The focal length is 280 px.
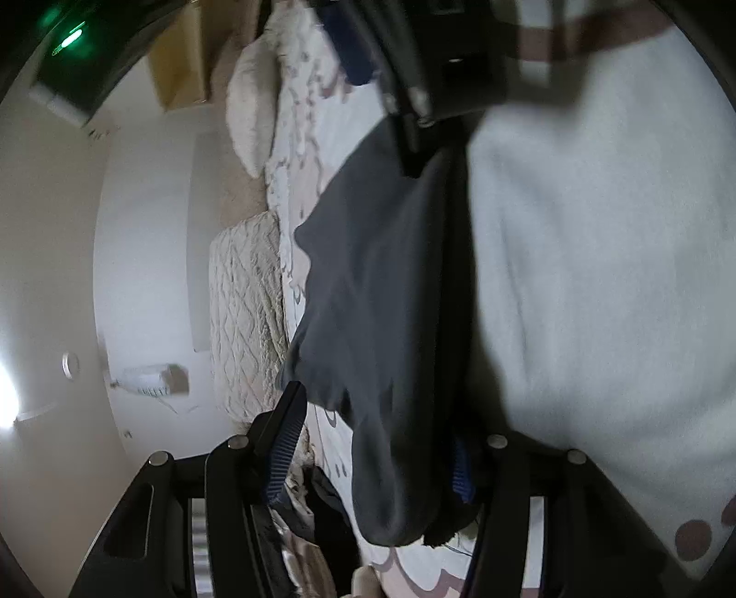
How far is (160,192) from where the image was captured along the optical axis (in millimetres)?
1043

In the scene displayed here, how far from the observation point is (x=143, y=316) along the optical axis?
1022mm

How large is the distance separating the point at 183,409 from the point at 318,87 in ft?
4.50

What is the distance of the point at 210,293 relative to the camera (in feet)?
3.07

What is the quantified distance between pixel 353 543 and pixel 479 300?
445 millimetres

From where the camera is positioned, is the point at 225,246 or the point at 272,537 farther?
the point at 225,246

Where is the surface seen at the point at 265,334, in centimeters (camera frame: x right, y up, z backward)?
(-29.9, -6.4, -80.6)

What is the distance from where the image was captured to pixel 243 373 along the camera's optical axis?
830 millimetres

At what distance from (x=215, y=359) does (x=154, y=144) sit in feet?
4.15

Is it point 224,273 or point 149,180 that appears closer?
point 224,273

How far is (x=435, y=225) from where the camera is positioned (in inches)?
3.16

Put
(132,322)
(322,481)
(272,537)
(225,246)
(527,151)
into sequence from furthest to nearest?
(132,322) > (225,246) > (322,481) > (272,537) > (527,151)

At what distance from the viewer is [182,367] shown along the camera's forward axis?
3.589 feet

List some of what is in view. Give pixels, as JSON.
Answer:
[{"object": "garment", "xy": [377, 322]}]

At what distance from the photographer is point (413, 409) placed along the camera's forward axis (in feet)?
0.26

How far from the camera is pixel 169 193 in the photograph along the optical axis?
41.80 inches

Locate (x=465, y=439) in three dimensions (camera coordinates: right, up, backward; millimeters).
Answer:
(29, -37, -73)

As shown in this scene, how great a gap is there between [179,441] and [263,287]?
97.0 centimetres
